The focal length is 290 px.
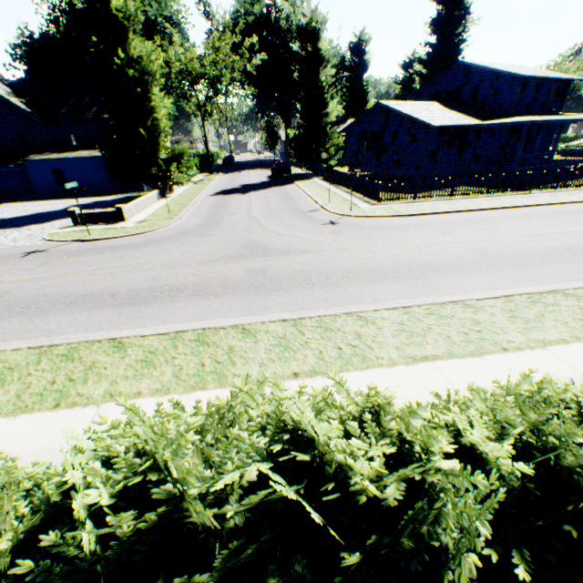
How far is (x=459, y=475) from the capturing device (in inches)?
101

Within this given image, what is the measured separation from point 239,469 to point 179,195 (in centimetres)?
2648

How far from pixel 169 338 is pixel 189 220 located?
479 inches

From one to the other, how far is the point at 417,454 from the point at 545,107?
4520cm

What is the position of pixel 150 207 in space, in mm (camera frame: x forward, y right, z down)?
(20953, -10116, -6057)

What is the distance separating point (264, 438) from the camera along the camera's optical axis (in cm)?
304

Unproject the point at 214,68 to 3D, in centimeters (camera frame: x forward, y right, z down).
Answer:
(3575, -944, -2732)

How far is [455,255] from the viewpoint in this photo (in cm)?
1019

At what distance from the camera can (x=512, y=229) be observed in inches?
496

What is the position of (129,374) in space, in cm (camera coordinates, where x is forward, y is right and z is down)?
(540, -300, 154)

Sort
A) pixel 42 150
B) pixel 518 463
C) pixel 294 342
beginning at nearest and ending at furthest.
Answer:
pixel 518 463, pixel 294 342, pixel 42 150

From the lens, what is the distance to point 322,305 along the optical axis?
7.57m

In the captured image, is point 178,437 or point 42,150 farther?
point 42,150

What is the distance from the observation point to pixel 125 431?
2990 millimetres

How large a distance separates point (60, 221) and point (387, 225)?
19.7 meters

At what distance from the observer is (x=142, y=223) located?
16.4 metres

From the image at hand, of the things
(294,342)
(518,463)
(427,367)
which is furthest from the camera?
(294,342)

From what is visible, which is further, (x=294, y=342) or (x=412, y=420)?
(x=294, y=342)

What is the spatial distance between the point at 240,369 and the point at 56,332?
502cm

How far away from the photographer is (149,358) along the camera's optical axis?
19.0ft

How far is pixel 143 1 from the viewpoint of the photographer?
3431 cm

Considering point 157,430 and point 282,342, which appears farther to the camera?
point 282,342

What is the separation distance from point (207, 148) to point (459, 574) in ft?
149
